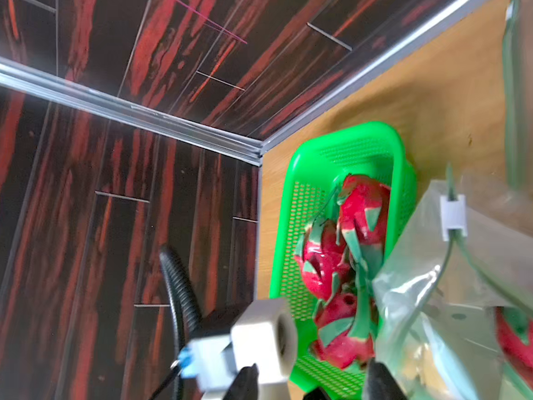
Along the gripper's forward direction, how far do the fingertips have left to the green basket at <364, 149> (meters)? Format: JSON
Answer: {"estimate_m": 0.418}
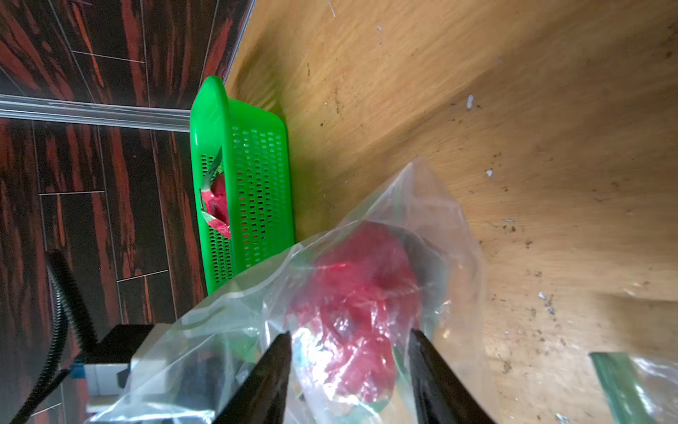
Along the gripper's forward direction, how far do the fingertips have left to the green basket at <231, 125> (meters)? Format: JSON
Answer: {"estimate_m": 0.226}
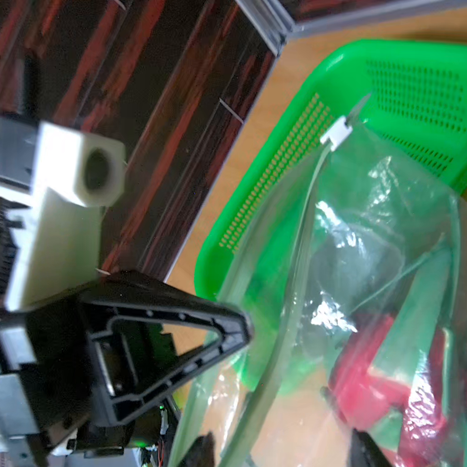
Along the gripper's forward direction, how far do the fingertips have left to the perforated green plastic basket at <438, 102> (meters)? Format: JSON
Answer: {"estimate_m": 0.317}
